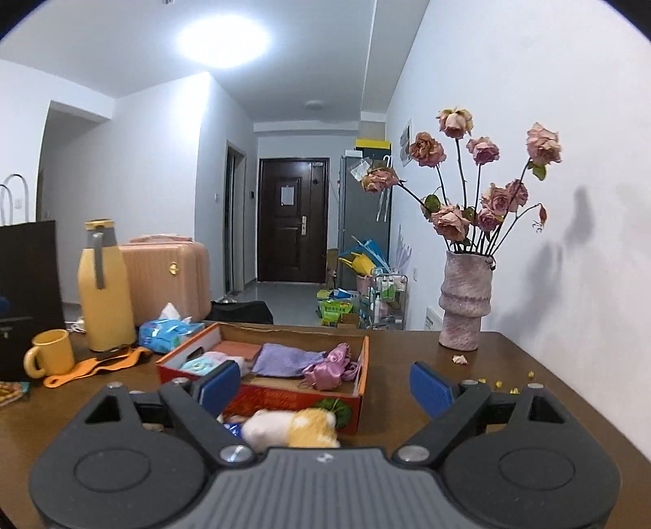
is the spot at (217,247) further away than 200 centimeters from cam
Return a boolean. true
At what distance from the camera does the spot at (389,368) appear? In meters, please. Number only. 0.615
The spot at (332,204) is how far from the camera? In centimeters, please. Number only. 481.8
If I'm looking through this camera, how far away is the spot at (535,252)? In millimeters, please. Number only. 660
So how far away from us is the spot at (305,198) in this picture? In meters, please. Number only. 4.821
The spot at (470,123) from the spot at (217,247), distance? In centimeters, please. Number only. 337.7
